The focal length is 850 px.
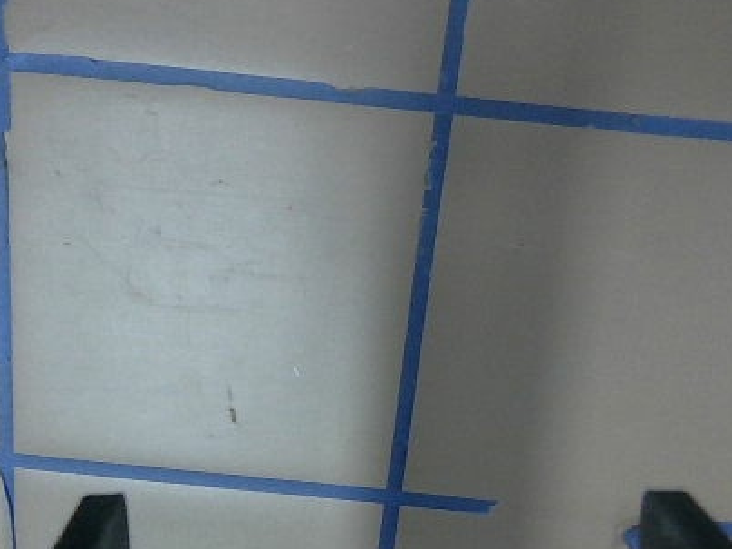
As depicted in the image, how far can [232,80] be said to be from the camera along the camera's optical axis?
0.46m

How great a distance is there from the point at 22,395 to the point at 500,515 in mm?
301

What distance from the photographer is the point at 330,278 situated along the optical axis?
48.4cm

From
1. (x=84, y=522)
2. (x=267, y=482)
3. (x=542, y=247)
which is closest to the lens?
(x=84, y=522)

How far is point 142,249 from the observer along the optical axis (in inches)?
18.79

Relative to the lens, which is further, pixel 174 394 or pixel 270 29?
pixel 174 394

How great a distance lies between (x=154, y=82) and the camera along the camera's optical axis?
45.4cm

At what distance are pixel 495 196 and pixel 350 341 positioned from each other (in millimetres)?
117

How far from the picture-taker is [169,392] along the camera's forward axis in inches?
19.69

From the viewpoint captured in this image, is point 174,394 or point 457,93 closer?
point 457,93

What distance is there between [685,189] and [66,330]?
360mm

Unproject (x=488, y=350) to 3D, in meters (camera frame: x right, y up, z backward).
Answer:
(0.071, -0.045, -0.498)

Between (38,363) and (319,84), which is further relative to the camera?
(38,363)

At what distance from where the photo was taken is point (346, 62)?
0.45 meters

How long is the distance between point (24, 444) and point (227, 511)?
131 mm

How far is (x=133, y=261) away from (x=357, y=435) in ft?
0.55

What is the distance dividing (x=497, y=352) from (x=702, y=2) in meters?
0.21

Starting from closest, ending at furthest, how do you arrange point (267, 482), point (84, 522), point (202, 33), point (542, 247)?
point (84, 522) → point (202, 33) → point (542, 247) → point (267, 482)

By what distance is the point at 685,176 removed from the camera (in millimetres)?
474

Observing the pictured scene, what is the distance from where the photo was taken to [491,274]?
0.49 metres

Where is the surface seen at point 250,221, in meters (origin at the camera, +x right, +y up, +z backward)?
(-0.065, 0.029, -0.475)

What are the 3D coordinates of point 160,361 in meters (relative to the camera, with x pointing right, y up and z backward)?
(-0.122, -0.052, -0.495)

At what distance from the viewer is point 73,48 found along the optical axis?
0.45 meters
